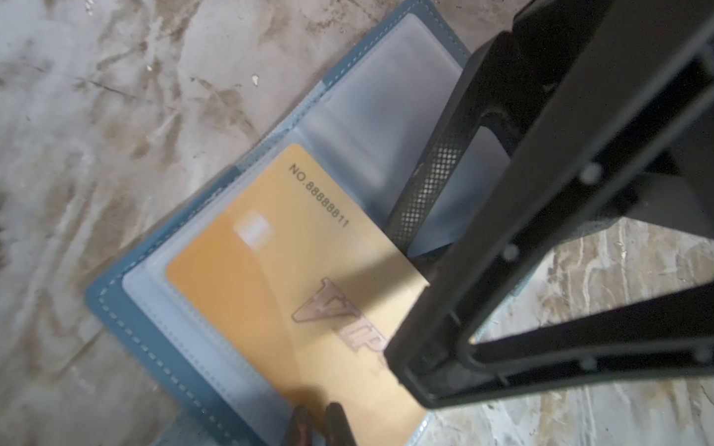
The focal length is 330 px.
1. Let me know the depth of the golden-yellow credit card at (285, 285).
3.8 inches
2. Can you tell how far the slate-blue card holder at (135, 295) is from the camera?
3.4 inches
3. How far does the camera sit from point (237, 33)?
5.0 inches
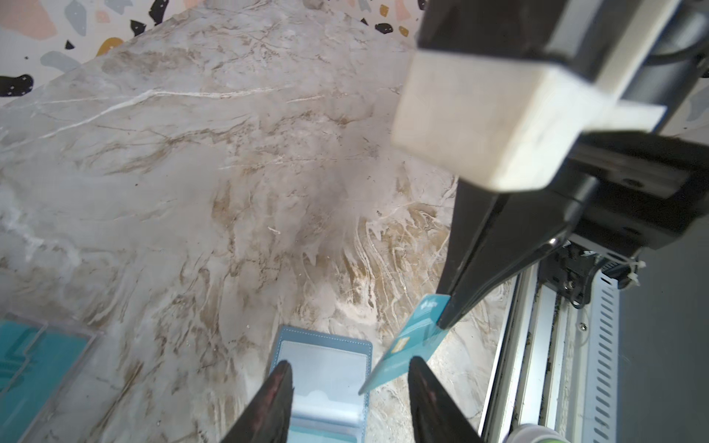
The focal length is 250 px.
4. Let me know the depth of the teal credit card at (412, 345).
5.1 inches
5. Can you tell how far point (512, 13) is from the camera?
1.5 inches
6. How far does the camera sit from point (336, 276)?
12.1 inches
